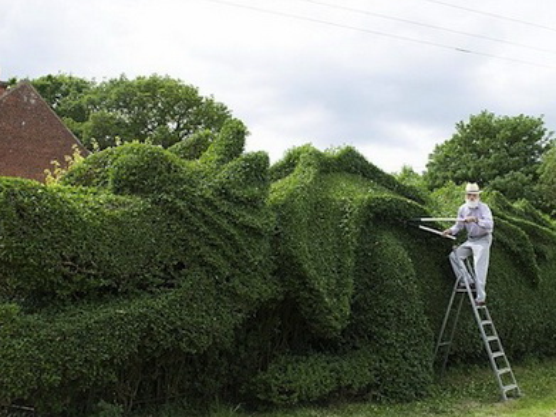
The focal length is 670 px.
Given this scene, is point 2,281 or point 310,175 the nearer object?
point 2,281

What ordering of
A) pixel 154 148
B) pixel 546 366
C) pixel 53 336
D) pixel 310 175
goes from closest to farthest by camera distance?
1. pixel 53 336
2. pixel 154 148
3. pixel 310 175
4. pixel 546 366

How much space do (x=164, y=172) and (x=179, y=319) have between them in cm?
169

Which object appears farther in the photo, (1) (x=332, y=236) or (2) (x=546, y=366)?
(2) (x=546, y=366)

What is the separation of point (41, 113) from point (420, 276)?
862 inches

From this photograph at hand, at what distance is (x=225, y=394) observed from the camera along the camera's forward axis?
8609 millimetres

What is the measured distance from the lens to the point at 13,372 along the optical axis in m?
6.51

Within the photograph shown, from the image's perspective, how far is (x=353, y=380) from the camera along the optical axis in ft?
29.0

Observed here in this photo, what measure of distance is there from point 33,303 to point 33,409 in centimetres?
123

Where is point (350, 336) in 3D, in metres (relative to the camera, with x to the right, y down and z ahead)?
(1.02, 1.80, 9.37)

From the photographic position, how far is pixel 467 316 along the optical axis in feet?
36.3

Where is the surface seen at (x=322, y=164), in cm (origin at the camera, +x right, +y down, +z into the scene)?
(66, -65, 998)

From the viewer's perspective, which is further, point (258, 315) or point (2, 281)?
point (258, 315)

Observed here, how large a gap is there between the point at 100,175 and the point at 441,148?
3201 cm

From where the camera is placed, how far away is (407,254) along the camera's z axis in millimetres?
10132

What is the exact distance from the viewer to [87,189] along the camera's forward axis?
7.96 metres

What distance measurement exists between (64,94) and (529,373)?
33.0 meters

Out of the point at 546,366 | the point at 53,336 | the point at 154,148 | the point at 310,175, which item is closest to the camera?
the point at 53,336

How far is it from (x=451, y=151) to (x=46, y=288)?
32694mm

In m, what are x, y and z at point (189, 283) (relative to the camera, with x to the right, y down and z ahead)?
(-0.96, 0.84, 7.60)

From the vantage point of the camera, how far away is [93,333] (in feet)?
22.7

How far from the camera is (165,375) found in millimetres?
8137

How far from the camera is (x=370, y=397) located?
9102 millimetres
